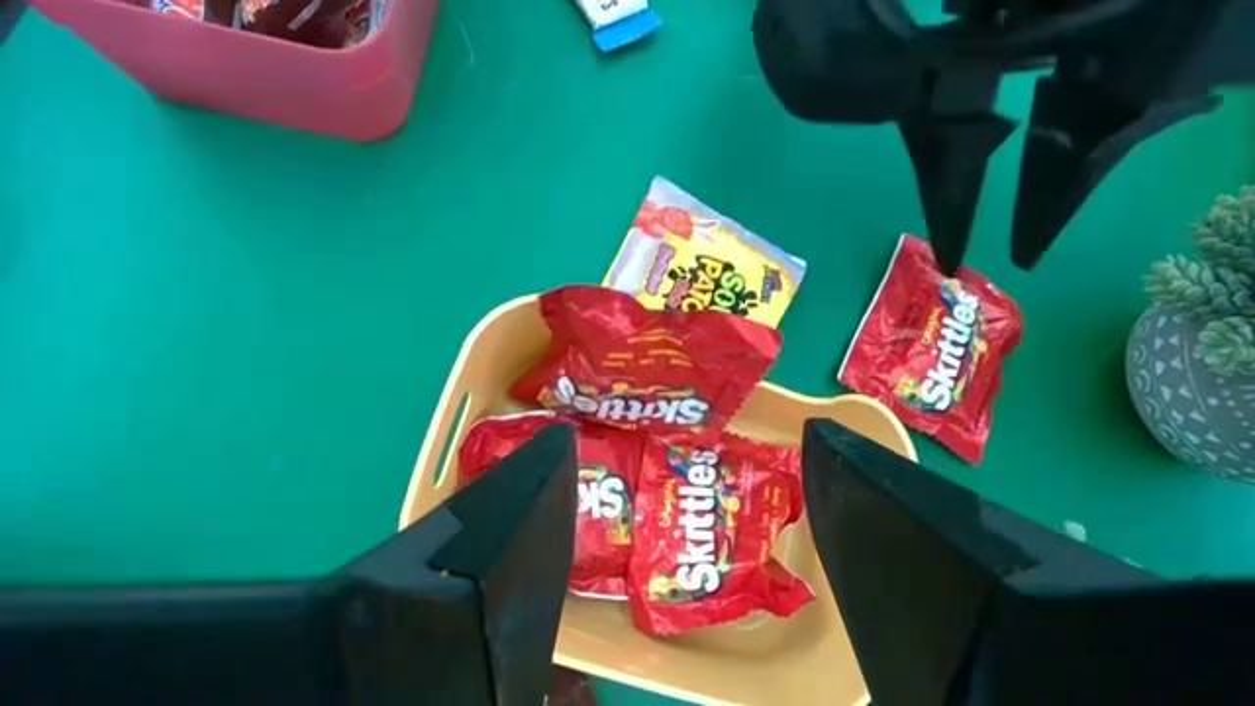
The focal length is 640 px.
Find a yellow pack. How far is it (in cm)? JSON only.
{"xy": [704, 255], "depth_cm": 27.3}
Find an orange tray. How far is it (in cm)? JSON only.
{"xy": [471, 395], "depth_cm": 20.8}
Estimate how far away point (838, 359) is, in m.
0.278
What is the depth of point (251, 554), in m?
0.226
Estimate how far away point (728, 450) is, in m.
0.249
